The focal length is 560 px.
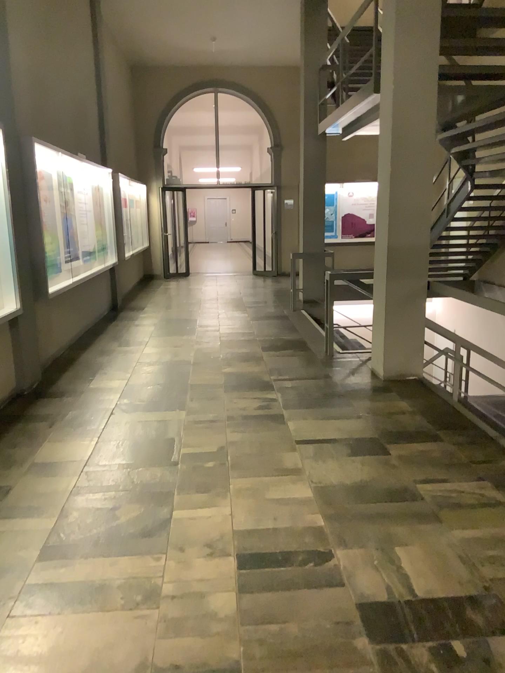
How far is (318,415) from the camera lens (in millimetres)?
4203

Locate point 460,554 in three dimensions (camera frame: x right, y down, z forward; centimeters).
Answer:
(92, 100, 246)

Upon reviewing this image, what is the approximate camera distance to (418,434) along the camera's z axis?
3.83 metres

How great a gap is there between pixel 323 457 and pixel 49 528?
163 cm

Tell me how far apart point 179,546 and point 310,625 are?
0.76 meters

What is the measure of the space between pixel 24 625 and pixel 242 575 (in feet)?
2.80

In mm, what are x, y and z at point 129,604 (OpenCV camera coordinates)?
(-481, 1083, 2189)

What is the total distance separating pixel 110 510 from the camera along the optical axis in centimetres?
288

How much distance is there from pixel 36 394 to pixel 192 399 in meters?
1.37

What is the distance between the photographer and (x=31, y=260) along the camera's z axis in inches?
184

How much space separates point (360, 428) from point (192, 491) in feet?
4.64

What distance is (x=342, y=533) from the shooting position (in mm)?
2641

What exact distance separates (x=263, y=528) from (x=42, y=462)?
61.5 inches

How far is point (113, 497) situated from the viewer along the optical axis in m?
3.02

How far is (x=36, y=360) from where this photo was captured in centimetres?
483

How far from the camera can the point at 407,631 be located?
6.60 ft

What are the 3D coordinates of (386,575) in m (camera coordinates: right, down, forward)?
(0.56, 1.03, 2.32)

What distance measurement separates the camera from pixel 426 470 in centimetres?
328
